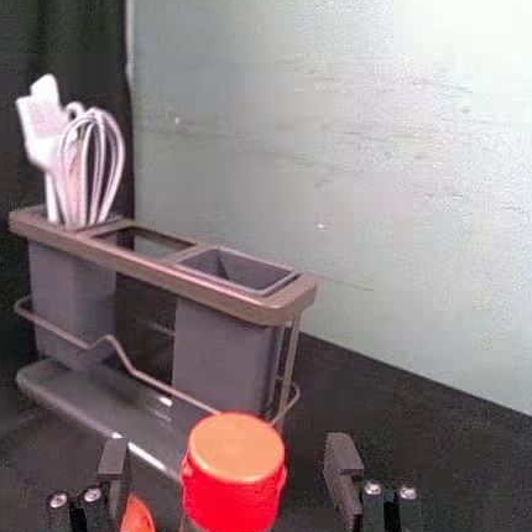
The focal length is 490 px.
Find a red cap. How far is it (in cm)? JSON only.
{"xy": [234, 474], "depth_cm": 12.9}
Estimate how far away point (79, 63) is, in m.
0.901
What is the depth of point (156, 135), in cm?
97.5
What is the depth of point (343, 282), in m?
0.831
